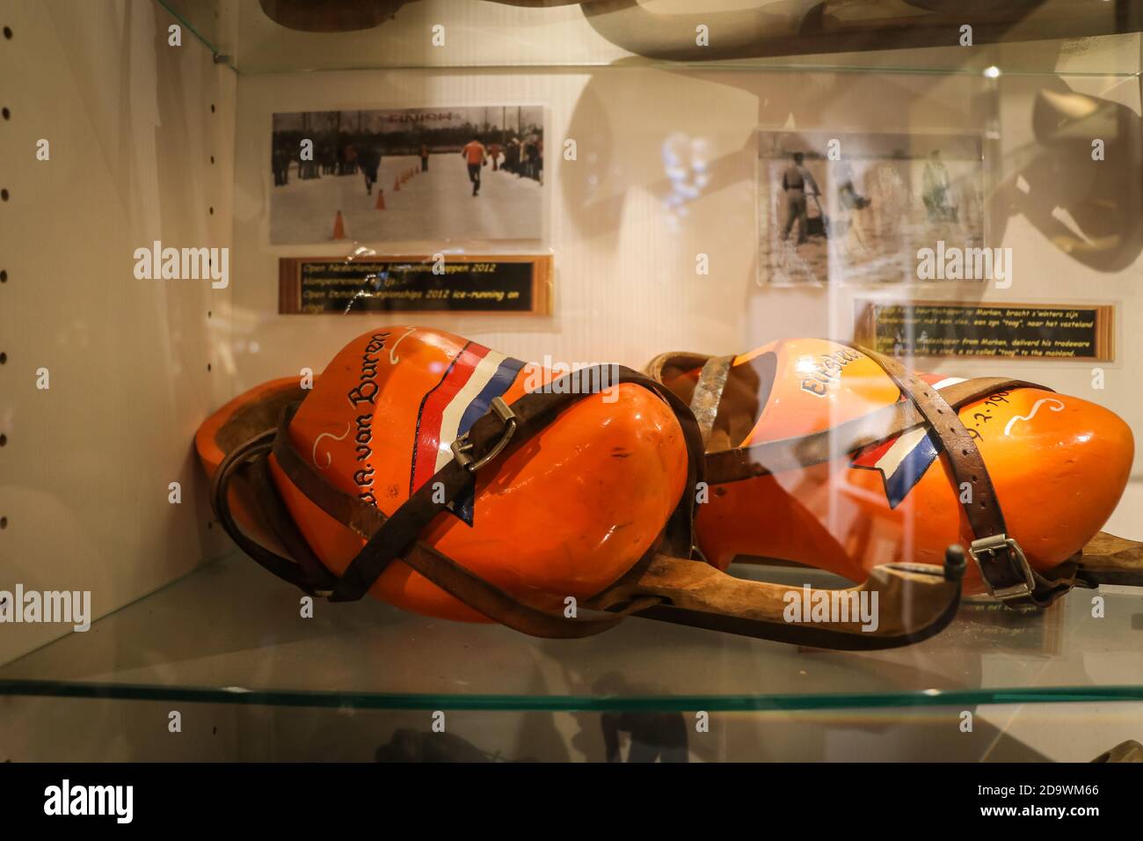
Operator: i need the depth for the metal buckle at pixel <496, 448>
Robot: 0.425 m
Operator: i need the depth for the skate blade at pixel <795, 607>
Robot: 0.420 m
Operator: i need the depth for the photograph of ice skaters at pixel <407, 174>
Robot: 0.526 m
Operator: i need the depth for the printed museum label at pixel <415, 284>
Robot: 0.528 m
